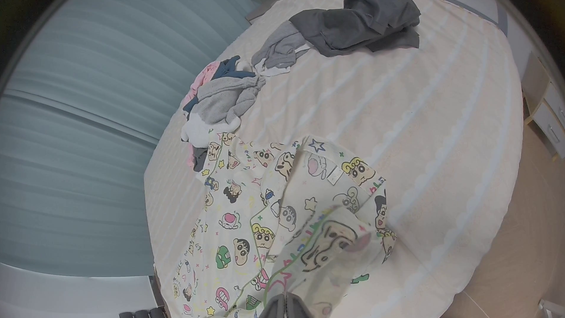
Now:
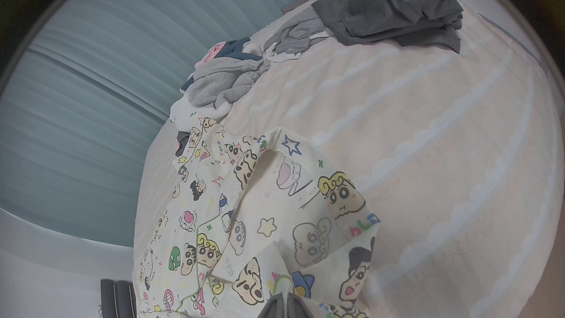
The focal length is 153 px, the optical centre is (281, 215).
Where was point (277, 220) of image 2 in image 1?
[317, 198]
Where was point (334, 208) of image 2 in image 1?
[357, 179]
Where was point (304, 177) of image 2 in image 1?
[330, 165]
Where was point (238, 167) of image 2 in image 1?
[280, 166]
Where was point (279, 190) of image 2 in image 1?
[313, 177]
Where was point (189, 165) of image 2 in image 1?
[216, 175]
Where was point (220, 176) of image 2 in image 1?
[255, 177]
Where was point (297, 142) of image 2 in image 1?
[321, 143]
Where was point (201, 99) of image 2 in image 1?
[213, 116]
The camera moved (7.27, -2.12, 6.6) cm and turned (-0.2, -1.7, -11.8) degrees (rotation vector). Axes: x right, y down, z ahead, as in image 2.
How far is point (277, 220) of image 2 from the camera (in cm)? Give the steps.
In image 1: (317, 198)
Lens distortion: small
Corrected for the turn = (317, 198) rotated by (0.2, 1.7, 11.8) degrees = (325, 206)
Disparity in x = 325 - 277 = 48 px
Pixels from centre = 325 - 281 = 44 px
Depth = (focal length · move right - pixels from centre · move ahead) / disparity = (153 · 7.27 - 44 · 6.6) / 48 = (1112.31 - 290.4) / 48 = 821.91 / 48 = 17.1 cm
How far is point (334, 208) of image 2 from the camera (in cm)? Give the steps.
In image 1: (357, 179)
Lens distortion: too large to triangulate
Depth by eye ≈ 12.5 cm
